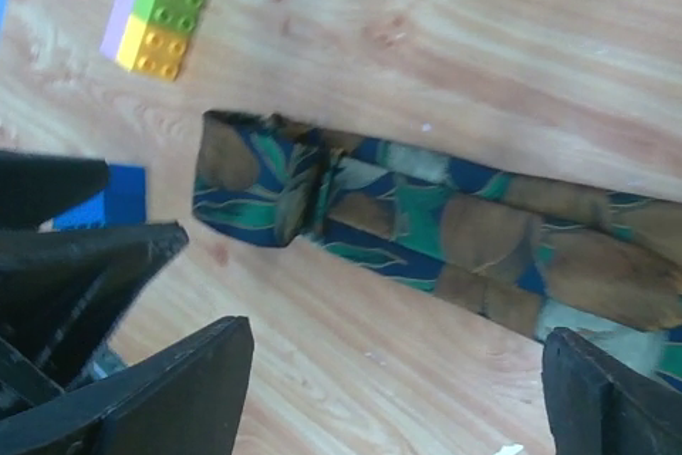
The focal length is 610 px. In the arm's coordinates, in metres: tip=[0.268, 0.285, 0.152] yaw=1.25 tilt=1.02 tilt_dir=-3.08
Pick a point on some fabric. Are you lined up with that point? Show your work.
Fabric: at (546, 252)
Going straight down, the gripper lands at: (569, 310)
Gap right in the image: about -0.004 m
Gap up in the image: about 0.025 m
Image right, in the arm's axes = (cos(yaw), sin(yaw)) = (cos(1.25), sin(1.25)) = (0.315, 0.949)
Image up, in the arm's axes = (-sin(yaw), cos(yaw)) = (-0.949, 0.315)
Move = gap right * image right + gap up * image up = -0.004 * (0.315, 0.949) + 0.025 * (-0.949, 0.315) = (-0.025, 0.004) m
New position = tip + move = (0.268, 0.285) + (-0.025, 0.004) = (0.243, 0.289) m
Length of the move = sqrt((-0.025)^2 + 0.004^2) = 0.025 m
Lined up (within 0.02 m)? 0.025 >= 0.02, so no
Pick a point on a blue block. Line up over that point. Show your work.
Blue block: at (115, 206)
Going straight down, the gripper lands at: (569, 310)
Gap right in the image: about -0.298 m
Gap up in the image: about 0.063 m
Image right, in the arm's axes = (cos(yaw), sin(yaw)) = (cos(1.25), sin(1.25)) = (0.315, 0.949)
Image up, in the arm's axes = (-sin(yaw), cos(yaw)) = (-0.949, 0.315)
Move = gap right * image right + gap up * image up = -0.298 * (0.315, 0.949) + 0.063 * (-0.949, 0.315) = (-0.154, -0.263) m
New position = tip + move = (0.268, 0.285) + (-0.154, -0.263) = (0.114, 0.022) m
Length of the move = sqrt((-0.154)^2 + (-0.263)^2) = 0.305 m
Lined up to begin with (within 0.02 m)? 0.305 >= 0.02, so no
